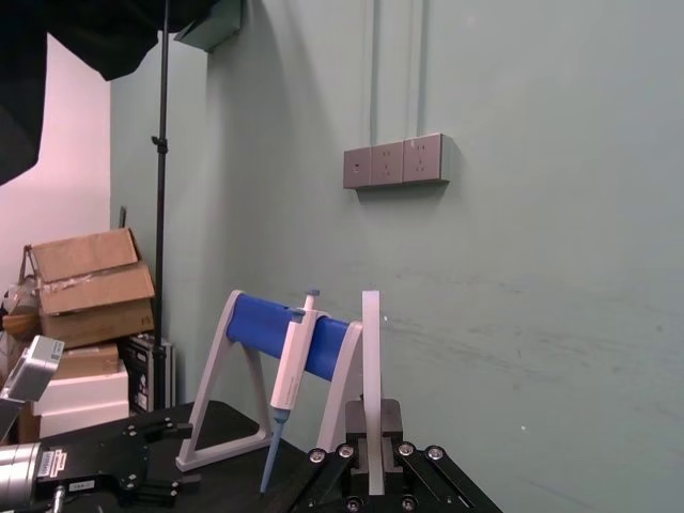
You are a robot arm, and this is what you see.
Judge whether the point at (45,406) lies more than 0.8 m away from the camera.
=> yes
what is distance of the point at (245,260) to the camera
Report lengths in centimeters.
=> 131.8 cm
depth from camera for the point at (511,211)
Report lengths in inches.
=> 28.3 in
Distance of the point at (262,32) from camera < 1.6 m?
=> yes
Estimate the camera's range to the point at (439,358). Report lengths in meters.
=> 0.825 m
